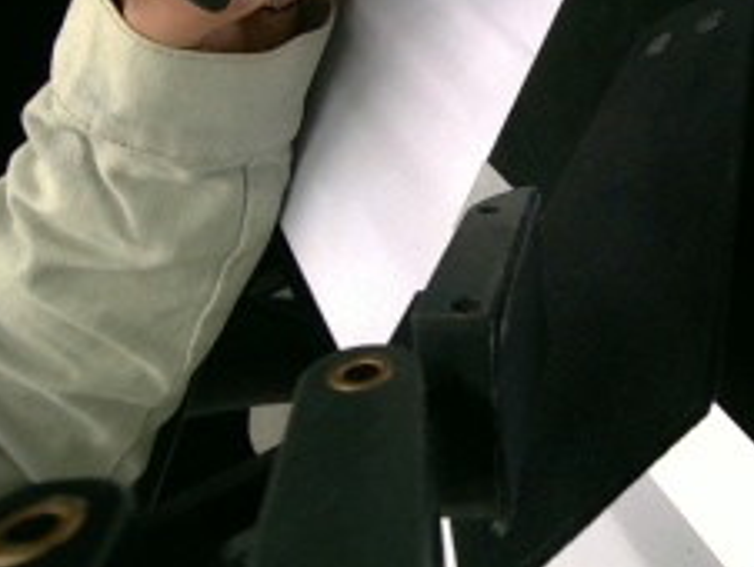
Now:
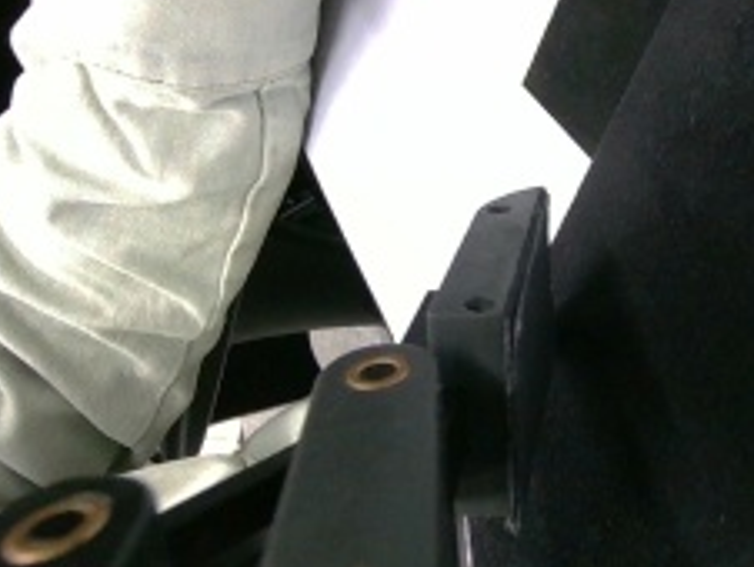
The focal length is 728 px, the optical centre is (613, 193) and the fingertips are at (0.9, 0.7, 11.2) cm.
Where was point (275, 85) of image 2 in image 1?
[260, 161]
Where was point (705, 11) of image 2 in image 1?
[633, 101]
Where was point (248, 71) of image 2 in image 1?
[239, 147]
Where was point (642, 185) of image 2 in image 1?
[582, 227]
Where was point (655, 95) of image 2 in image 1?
[594, 163]
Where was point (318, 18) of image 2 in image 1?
[304, 103]
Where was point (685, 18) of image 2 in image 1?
[618, 106]
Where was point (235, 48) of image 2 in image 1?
[231, 126]
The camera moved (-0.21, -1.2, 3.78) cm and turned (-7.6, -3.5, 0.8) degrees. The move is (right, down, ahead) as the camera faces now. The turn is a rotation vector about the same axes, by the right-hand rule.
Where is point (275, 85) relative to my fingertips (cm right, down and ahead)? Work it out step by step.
In image 1: (260, 161)
Lens distortion: small
With the camera's turn undone = (260, 161) rotated by (7.6, 3.5, -0.8) degrees = (308, 70)
Shift in x = 308 - 275 = 33 px
Pixels from centre = 308 - 613 = -305 px
Depth = (focal length * move right - pixels from centre * move ahead) / shift = (728 * (-0.21) - (-305) * 3.78) / 33 = (-152.88 - (-1152.9)) / 33 = 1000.02 / 33 = 30.3 cm
Right of the camera = (x - centre x) * depth / focal length = (275 - 613) * 30.3 / 728 = -14.1 cm
Down from the camera = (y - centre y) * depth / focal length = (85 - 193) * 30.3 / 728 = -4.5 cm
Offset = (right, down, depth) - fingertips = (-14.1, -4.5, 30.3) - (0.9, 0.7, 11.2) = (-15.0, -5.2, 19.1) cm
Between the fingers? no
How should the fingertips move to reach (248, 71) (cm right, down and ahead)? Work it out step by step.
In image 1: (239, 147)
Lens distortion: small
With the camera's turn undone = (239, 147) rotated by (7.6, 3.5, -0.8) degrees = (287, 56)
Shift in x = 287 - 248 = 39 px
Pixels from centre = 287 - 613 = -326 px
Depth = (focal length * move right - pixels from centre * move ahead) / shift = (728 * (-0.21) - (-326) * 3.78) / 39 = (-152.88 - (-1232.28)) / 39 = 1079.4 / 39 = 27.7 cm
Right of the camera = (x - centre x) * depth / focal length = (248 - 613) * 27.7 / 728 = -13.9 cm
Down from the camera = (y - centre y) * depth / focal length = (71 - 193) * 27.7 / 728 = -4.6 cm
Offset = (right, down, depth) - fingertips = (-13.9, -4.6, 27.7) - (0.9, 0.7, 11.2) = (-14.8, -5.3, 16.5) cm
Between the fingers? no
